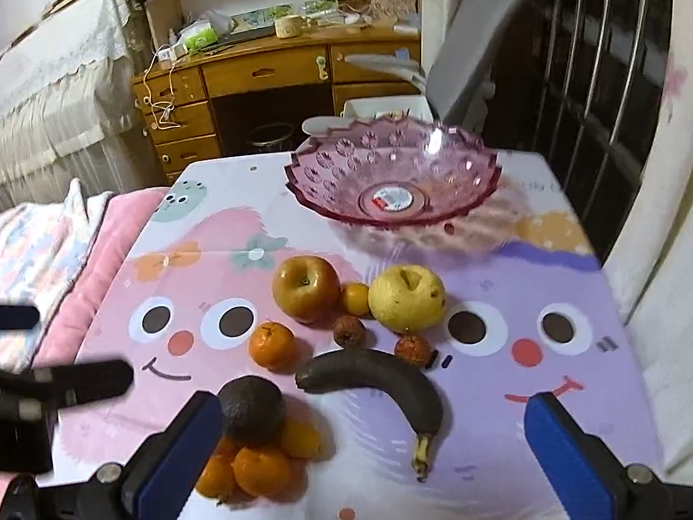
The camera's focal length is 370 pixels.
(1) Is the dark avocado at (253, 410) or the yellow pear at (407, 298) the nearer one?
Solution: The dark avocado
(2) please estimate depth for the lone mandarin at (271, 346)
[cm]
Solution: 32.0 cm
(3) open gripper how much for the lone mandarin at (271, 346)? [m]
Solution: 0.048 m
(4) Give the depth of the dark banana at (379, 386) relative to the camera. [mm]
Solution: 314 mm
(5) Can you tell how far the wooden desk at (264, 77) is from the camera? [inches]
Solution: 44.8 in
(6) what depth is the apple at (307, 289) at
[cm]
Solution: 34.3 cm
